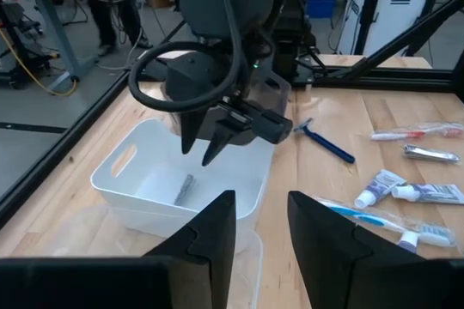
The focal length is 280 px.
- gripper aperture needed for the tube seen at x=385, y=180? Roughly is fine. Answer in a sentence.
- The tube seen at x=385, y=180 is roughly 3 cm across.
- Where along the depth axis is the tube seen at x=385, y=180, counting from the camera? Roughly is fine. Answer in a sentence.
- The tube seen at x=385, y=180 appears at a camera distance of 40 cm.
